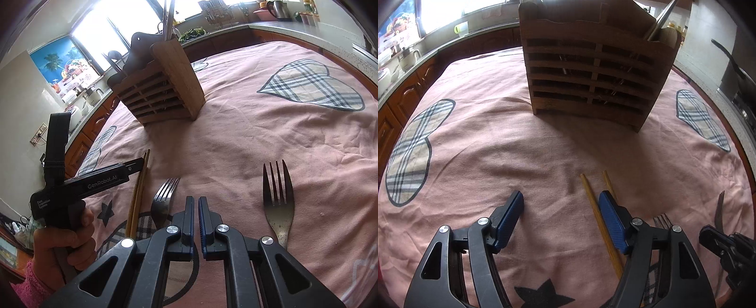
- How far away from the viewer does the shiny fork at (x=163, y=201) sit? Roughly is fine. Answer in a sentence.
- The shiny fork at (x=163, y=201) sits 15 centimeters from the camera.
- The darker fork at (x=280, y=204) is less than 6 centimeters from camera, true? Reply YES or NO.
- NO
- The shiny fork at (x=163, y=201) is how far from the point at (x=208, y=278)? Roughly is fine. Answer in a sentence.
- The distance separating the point at (x=208, y=278) and the shiny fork at (x=163, y=201) is roughly 9 centimeters.
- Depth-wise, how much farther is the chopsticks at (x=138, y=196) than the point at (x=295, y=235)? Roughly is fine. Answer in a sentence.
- Along the optical axis, the chopsticks at (x=138, y=196) are offset behind the point at (x=295, y=235) by 10 centimeters.
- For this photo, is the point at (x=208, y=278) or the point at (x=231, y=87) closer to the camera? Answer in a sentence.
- In the comparison between the point at (x=208, y=278) and the point at (x=231, y=87), the closer to the camera is the point at (x=208, y=278).
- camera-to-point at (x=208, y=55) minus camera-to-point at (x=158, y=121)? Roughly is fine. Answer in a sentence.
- With the point at (x=158, y=121) set to zero depth, the point at (x=208, y=55) sits at 73 centimeters.
